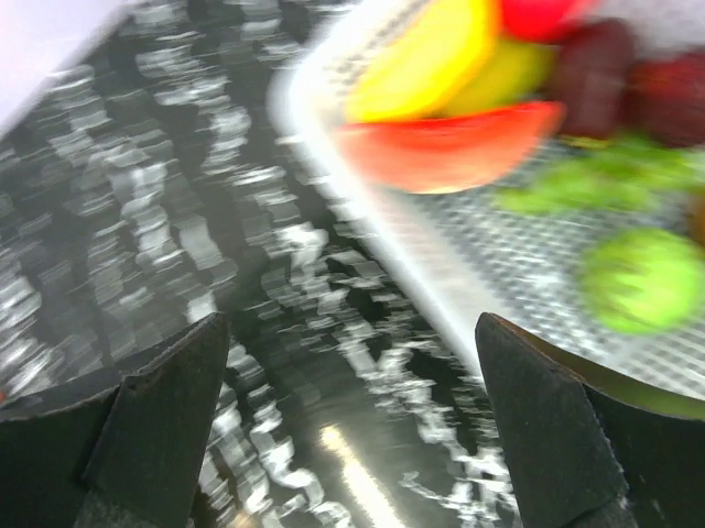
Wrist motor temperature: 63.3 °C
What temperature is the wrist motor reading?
The wrist motor is reading 63.3 °C.
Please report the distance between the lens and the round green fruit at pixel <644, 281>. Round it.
10 inches
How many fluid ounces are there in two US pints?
There are 32 US fluid ounces in two US pints.
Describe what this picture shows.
A gripper's two dark fingers point over a black and white marbled surface, beside a white basket holding colourful fruit and vegetable shapes.
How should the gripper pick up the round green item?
Close the fingers gently around its sides, since it is round and could roll away.
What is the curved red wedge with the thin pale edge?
It looks like a slice of watermelon, probably a toy one.
